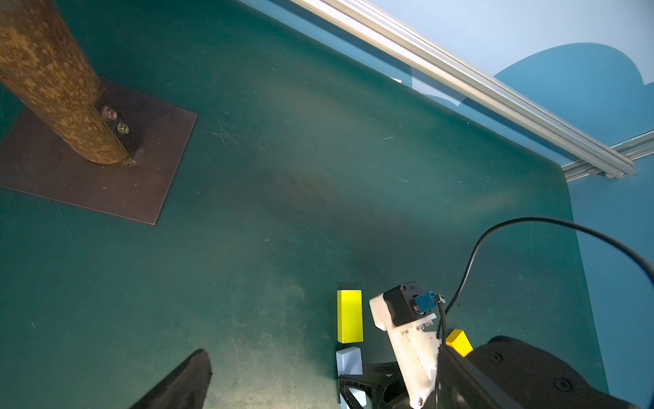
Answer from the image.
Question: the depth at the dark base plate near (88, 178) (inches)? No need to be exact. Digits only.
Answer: 9

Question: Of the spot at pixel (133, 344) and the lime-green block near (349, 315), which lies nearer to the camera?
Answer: spot at pixel (133, 344)

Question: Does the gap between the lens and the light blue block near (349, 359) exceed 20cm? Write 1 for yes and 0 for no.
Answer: 1

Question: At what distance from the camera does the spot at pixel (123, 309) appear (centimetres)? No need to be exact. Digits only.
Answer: 22

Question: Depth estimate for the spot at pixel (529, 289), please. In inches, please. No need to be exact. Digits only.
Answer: 17

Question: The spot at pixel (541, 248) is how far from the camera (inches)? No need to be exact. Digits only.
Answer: 19

